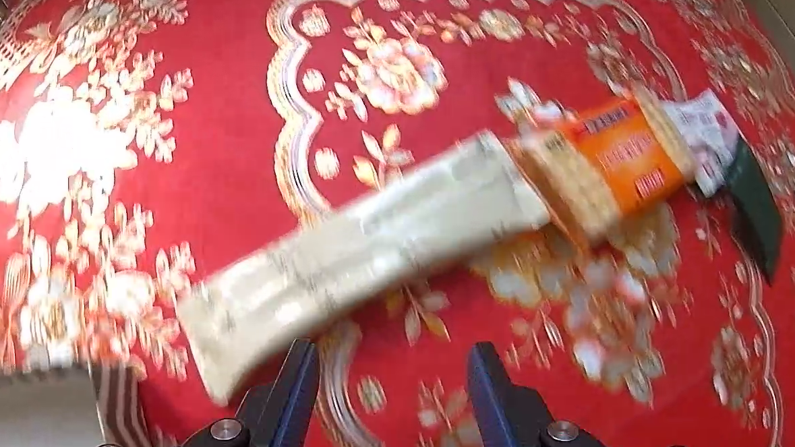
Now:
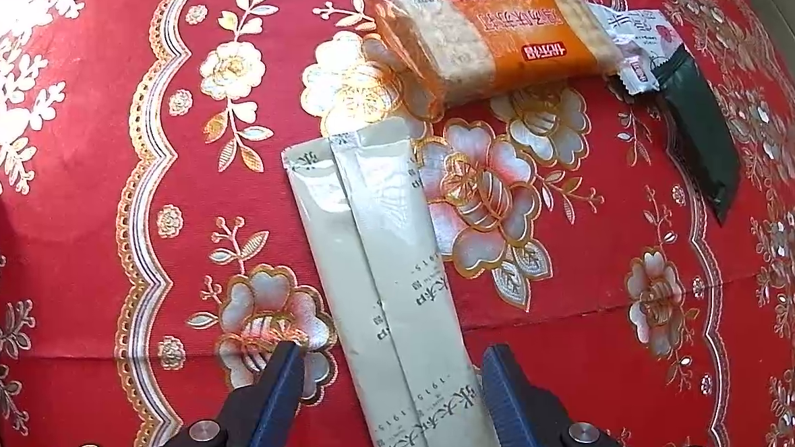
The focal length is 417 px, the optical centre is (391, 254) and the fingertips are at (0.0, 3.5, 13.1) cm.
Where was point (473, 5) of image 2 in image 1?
[592, 144]
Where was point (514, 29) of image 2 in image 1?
[626, 164]
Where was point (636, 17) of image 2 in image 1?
[699, 110]
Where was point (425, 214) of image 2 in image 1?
[580, 350]
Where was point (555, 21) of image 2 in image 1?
[650, 144]
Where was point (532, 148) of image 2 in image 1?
[642, 269]
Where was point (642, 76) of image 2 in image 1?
[710, 172]
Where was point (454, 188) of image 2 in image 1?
[596, 321]
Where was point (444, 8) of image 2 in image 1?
[571, 153]
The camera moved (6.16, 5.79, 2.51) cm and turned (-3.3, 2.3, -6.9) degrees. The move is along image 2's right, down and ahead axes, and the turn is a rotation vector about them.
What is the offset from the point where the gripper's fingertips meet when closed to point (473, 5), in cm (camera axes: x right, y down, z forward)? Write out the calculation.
Same point in image 1: (592, 144)
Lens distortion: too large to triangulate
Depth by eye ≈ 15.8 cm
Right of the camera ≈ 3.6 cm
Down from the camera ≈ -11.0 cm
From the fingertips = (right, down, depth) − fingertips = (3.6, -11.0, 15.8) − (0.0, 3.5, 13.1) = (3.6, -14.5, 2.7) cm
Would the fingertips close on that exact spot? no
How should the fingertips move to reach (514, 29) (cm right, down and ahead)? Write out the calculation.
Same point in image 1: (626, 164)
Lens distortion: too large to triangulate
Depth by eye ≈ 15.8 cm
Right of the camera ≈ 5.4 cm
Down from the camera ≈ -9.9 cm
From the fingertips = (right, down, depth) − fingertips = (5.4, -9.9, 15.8) − (0.0, 3.5, 13.1) = (5.4, -13.4, 2.7) cm
Would the fingertips close on that exact spot? no
